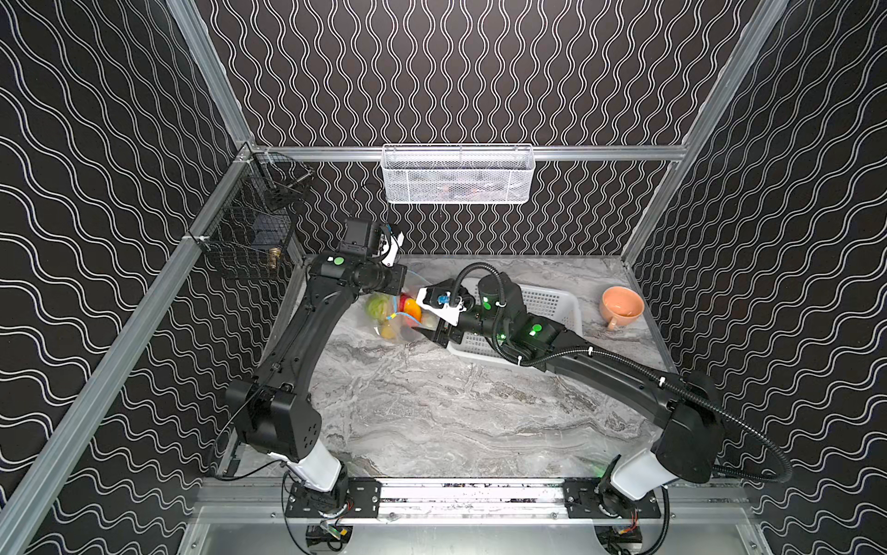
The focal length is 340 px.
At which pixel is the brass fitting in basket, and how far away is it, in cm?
(274, 252), 82.9 cm
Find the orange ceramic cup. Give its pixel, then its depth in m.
(618, 305), 1.065 m
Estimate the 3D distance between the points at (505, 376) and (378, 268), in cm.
48.8
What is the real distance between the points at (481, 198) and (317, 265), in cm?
52.3
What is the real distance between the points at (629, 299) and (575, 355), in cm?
62.8
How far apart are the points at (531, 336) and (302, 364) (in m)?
0.35
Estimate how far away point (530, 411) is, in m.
0.89
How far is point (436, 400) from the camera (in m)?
0.91
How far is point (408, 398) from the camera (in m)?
0.91
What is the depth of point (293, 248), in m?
1.20
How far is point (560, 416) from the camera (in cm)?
88.1
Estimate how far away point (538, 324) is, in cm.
57.7
